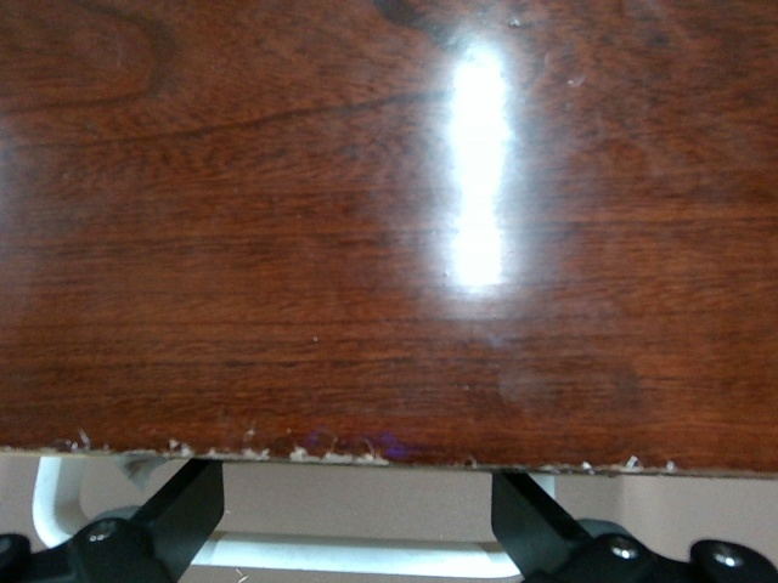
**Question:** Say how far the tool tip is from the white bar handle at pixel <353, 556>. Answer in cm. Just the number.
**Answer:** 2.6

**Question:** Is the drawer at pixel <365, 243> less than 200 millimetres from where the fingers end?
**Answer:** Yes

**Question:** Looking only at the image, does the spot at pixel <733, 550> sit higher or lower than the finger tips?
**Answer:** Lower

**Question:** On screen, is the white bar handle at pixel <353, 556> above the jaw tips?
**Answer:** No

